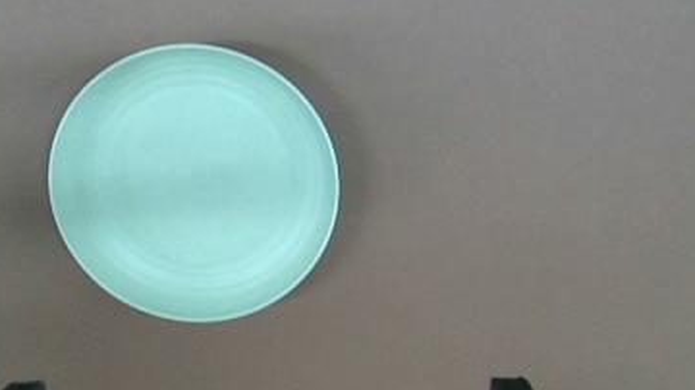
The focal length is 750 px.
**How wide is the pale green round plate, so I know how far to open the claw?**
approx. 22.2 cm

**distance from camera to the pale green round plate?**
approx. 59.0 cm

